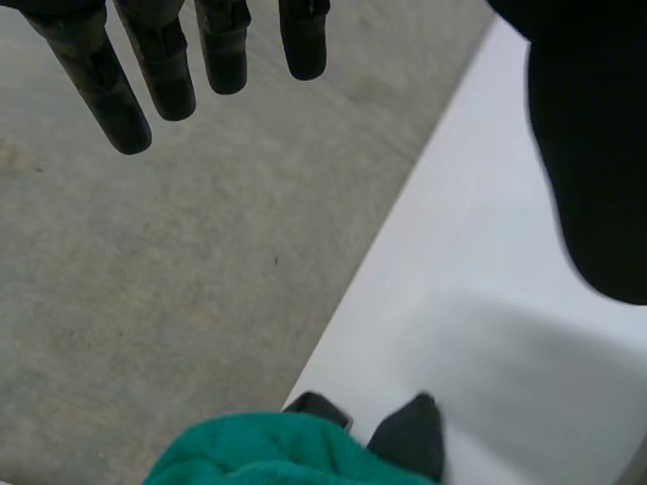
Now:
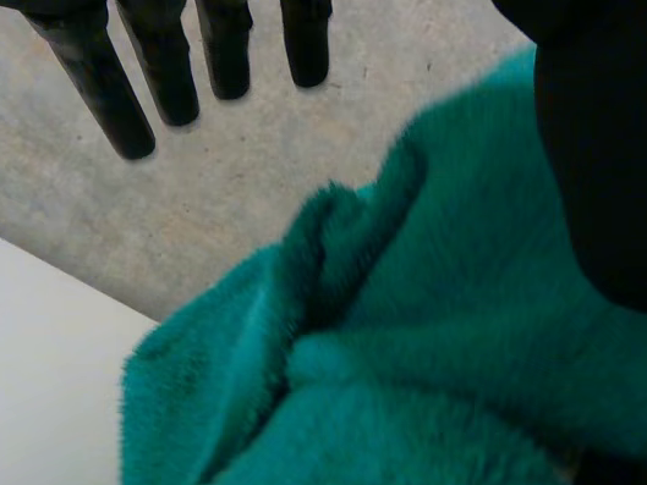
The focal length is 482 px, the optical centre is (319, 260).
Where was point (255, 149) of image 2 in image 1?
[132, 341]
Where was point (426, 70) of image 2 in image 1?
[273, 264]
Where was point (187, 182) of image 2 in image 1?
[74, 374]
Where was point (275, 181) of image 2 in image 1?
[152, 364]
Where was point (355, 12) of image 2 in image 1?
[211, 225]
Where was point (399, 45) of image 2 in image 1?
[250, 247]
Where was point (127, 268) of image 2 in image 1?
[23, 451]
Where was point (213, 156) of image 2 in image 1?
[96, 351]
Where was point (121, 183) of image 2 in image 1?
[13, 382]
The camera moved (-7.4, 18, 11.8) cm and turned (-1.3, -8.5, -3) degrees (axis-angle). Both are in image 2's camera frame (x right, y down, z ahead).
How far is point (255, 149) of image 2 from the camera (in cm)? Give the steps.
Same point in image 1: (132, 341)
Lens distortion: small
Corrected for the turn = (132, 341) rotated by (1.3, 8.5, 3) degrees = (207, 319)
Shift in y = 319 − 149 = 170 px
Pixels from centre = 319 − 260 = 59 px
Depth = (focal length × move down − pixels from centre × move ahead) / shift = (482 × 18 − 59 × 11.8) / 170 = (8676 − 696.2) / 170 = 7979.8 / 170 = 46.9 cm
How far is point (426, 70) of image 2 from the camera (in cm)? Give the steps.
Same point in image 1: (273, 264)
Lens distortion: small
Corrected for the turn = (273, 264) rotated by (1.3, 8.5, 3) degrees = (345, 253)
Shift in y = 253 − 70 = 183 px
Pixels from centre = 253 − 260 = -7 px
Depth = (focal length × move down − pixels from centre × move ahead) / shift = (482 × 18 − (-7) × 11.8) / 183 = (8676 − (-82.6)) / 183 = 8758.6 / 183 = 47.9 cm
